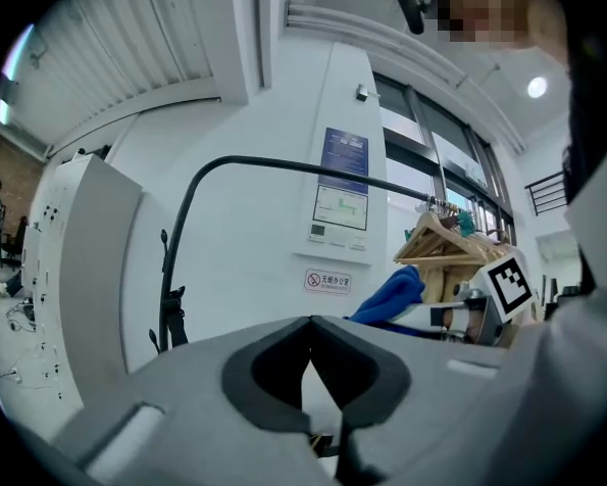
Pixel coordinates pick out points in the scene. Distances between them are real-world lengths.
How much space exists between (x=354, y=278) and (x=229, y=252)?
0.671 meters

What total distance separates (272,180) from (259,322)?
2.483ft

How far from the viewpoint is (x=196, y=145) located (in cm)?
81.7

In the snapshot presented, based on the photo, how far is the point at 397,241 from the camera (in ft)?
3.657

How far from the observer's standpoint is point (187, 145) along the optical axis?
813 millimetres

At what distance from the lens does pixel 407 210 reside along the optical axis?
1218 mm

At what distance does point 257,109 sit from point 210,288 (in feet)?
3.982

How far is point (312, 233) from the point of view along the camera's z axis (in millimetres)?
764

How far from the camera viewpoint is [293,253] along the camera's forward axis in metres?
0.778

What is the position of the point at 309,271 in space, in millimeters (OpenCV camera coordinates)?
(31, 143, 775)

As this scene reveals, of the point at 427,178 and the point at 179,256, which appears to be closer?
the point at 179,256

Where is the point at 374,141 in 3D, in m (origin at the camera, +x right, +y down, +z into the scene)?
(0.498, -0.723, 0.910)

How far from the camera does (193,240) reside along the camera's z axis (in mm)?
740

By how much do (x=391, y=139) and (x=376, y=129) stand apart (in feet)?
1.564

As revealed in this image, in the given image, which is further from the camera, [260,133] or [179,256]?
[260,133]

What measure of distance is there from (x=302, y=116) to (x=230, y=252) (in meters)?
1.011

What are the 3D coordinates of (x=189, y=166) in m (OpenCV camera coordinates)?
(-0.721, -0.475, 0.793)

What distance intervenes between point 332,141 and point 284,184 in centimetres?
43.4

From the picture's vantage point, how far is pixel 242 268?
0.747m

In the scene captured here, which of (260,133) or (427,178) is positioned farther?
(427,178)

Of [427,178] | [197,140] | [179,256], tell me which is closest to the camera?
[179,256]

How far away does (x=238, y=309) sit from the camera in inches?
28.15

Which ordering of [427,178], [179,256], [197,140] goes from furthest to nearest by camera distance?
1. [427,178]
2. [197,140]
3. [179,256]
